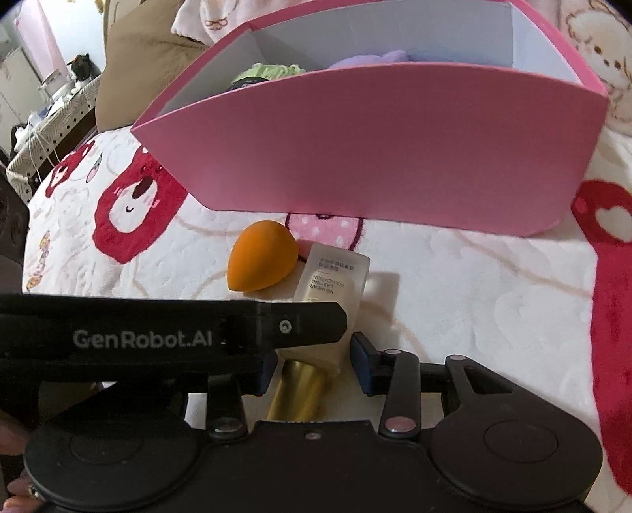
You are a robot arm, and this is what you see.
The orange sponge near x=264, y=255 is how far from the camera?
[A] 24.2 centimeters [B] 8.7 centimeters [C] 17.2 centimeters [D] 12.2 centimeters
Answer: C
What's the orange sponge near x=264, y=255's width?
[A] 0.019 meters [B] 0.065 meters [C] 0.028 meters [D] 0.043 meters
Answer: D
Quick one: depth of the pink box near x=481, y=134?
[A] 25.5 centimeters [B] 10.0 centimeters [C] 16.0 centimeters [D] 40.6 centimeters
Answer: B
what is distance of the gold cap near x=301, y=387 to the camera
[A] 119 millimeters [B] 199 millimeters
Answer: A
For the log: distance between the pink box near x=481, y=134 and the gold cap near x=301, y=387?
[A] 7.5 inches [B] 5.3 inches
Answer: B
